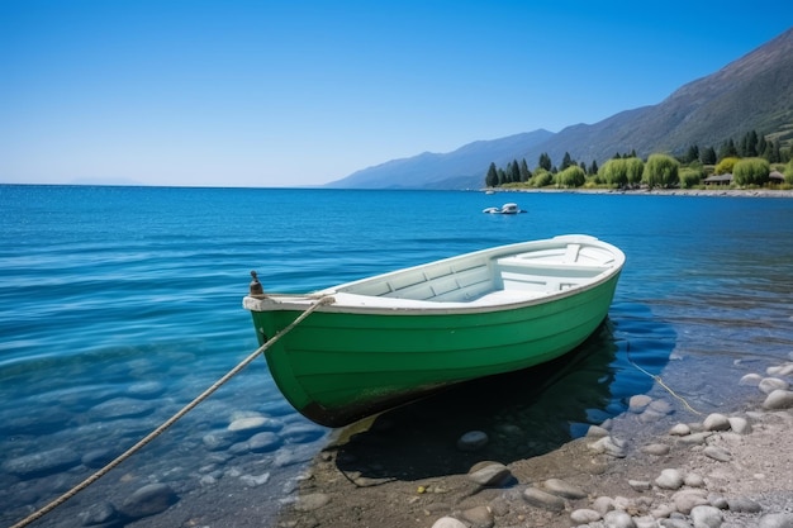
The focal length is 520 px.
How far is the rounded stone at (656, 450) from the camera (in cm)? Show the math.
Opposite edges: (643, 448), (669, 450)
Real size ~ 33.0 cm
Size in pixels = sqrt((669 - 643)**2 + (450 - 448)**2) = 26 px
Distance = focal length * real size / size in pixels = 520 * 33.0 / 26 = 660.0 cm
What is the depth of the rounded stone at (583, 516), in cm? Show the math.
Opposite edges: (570, 517), (600, 516)
Real size ~ 29.0 cm
Size in pixels = sqrt((600 - 570)**2 + (517 - 516)**2) = 30 px
Distance = focal length * real size / size in pixels = 520 * 29.0 / 30 = 502.7 cm
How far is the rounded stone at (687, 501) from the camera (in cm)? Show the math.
Opposite edges: (672, 501), (706, 501)
Real size ~ 33.5 cm
Size in pixels = 706 - 672 = 34 px
Distance = focal length * real size / size in pixels = 520 * 33.5 / 34 = 512.4 cm
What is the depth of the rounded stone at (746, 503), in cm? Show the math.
Opposite edges: (728, 505), (760, 505)
Real size ~ 31.2 cm
Size in pixels = 760 - 728 = 32 px
Distance = focal length * real size / size in pixels = 520 * 31.2 / 32 = 507.0 cm
